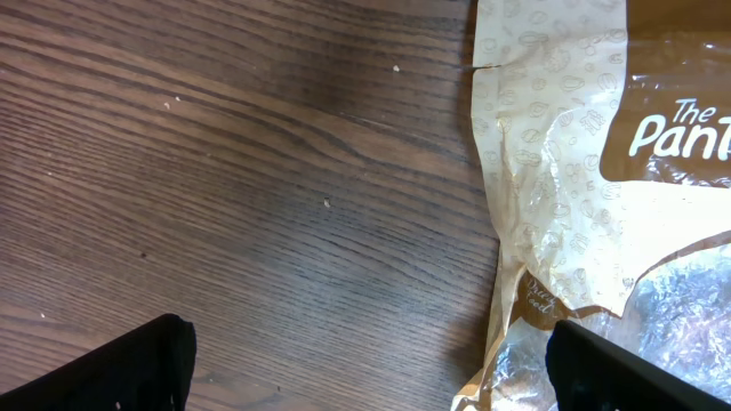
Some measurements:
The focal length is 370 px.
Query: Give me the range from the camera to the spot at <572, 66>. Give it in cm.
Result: 11.3 centimeters
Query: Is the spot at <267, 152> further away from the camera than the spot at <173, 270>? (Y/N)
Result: N
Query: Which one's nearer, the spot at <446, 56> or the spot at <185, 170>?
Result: The spot at <446, 56>
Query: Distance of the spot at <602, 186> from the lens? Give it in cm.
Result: 12.0 centimeters
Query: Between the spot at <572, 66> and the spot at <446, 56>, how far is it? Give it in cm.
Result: 4.3 centimeters
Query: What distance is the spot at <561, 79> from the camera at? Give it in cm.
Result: 11.6 centimeters
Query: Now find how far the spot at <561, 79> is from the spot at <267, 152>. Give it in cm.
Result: 11.4 centimeters
